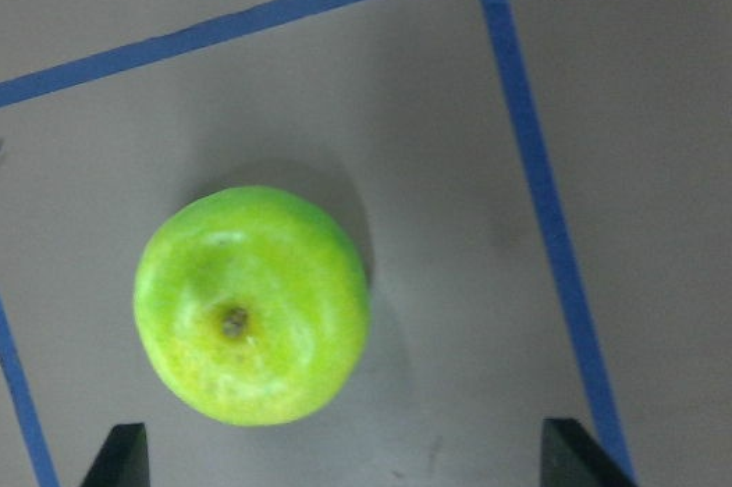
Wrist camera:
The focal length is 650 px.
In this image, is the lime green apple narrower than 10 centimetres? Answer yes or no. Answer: yes
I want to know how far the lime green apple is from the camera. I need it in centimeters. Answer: 21.4
